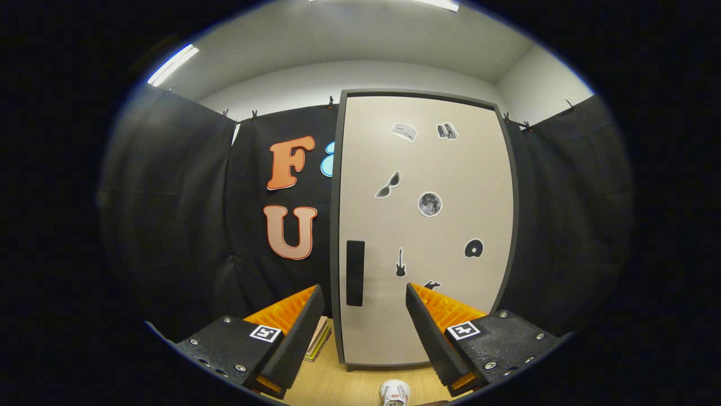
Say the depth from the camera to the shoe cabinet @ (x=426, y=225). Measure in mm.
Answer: about 299 millimeters
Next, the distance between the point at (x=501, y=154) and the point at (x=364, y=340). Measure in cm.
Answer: about 52.3 centimeters
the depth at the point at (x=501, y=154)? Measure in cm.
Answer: about 28.3 centimeters
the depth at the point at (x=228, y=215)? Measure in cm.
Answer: about 81.7 centimeters
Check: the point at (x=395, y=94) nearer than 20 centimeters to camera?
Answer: no
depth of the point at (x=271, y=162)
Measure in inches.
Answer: about 33.5 inches
